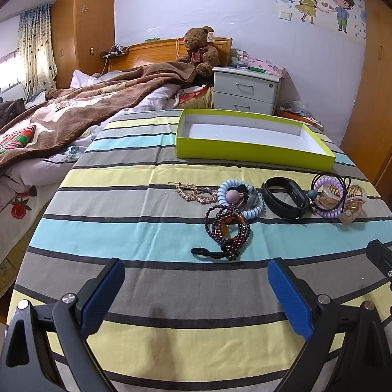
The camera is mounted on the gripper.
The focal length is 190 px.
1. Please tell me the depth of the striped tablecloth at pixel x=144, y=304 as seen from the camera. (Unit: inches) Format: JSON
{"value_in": 4.9}
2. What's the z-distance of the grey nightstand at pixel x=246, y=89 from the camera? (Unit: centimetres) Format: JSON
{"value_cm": 94.0}
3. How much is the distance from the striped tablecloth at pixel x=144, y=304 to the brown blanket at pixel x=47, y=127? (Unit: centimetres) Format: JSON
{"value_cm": 89.9}
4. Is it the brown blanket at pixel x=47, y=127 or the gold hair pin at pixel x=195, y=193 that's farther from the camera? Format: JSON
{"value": "brown blanket"}
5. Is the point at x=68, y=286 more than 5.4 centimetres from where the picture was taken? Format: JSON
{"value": true}
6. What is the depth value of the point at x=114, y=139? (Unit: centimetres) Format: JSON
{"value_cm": 32.7}
